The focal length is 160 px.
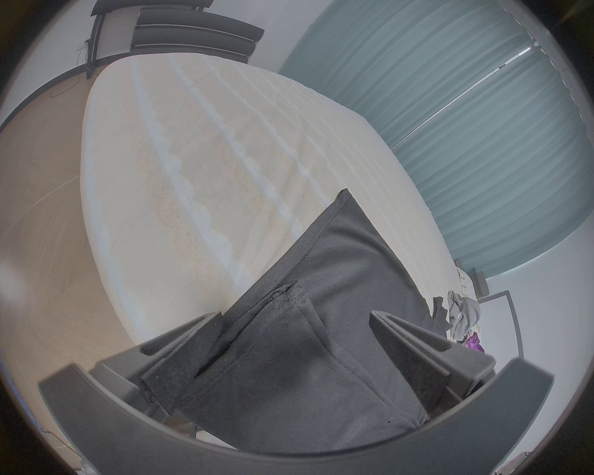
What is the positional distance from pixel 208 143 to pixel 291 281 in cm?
16.4

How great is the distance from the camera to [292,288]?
133mm

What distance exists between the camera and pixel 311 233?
17.2cm

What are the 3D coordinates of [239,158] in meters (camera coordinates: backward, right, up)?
(-0.158, -0.062, 0.086)

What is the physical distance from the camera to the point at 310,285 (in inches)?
5.67

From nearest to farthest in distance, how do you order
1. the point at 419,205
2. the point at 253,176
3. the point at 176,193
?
1. the point at 176,193
2. the point at 253,176
3. the point at 419,205

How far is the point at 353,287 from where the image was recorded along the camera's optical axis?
0.565ft

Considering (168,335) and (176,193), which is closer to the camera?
(168,335)

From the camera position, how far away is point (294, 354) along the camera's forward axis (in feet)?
0.359

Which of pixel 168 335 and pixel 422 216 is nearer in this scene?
pixel 168 335

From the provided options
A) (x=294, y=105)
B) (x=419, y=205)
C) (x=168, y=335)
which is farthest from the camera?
(x=419, y=205)

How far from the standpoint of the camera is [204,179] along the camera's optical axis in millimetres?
127

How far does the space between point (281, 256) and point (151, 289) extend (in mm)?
104

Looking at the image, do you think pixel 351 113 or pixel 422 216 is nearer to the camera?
pixel 422 216

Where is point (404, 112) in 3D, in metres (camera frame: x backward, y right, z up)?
(-0.997, 0.936, 1.082)

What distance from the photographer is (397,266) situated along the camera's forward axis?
0.805 feet

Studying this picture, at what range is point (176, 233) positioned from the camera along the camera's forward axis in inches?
3.98

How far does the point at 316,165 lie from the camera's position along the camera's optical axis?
237 mm

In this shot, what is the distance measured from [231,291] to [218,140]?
0.157 meters

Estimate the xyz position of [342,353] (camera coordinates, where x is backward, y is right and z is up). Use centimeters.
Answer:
(-13.2, 4.4, -11.3)

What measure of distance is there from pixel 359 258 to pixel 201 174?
0.199 metres

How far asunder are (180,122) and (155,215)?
0.119m

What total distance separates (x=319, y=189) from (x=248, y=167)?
101mm
